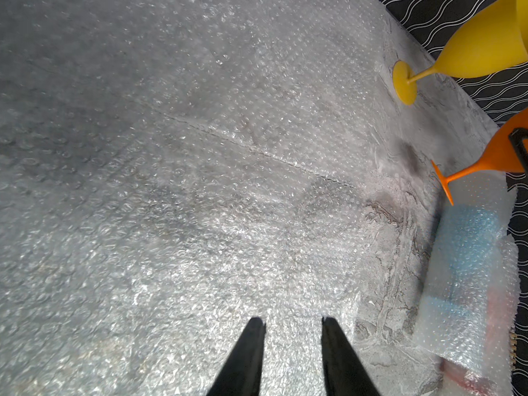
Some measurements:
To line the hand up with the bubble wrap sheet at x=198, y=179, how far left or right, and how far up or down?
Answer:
Left 9.3 centimeters, up 0.5 centimeters
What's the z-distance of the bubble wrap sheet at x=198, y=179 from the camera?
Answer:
22.4 centimeters
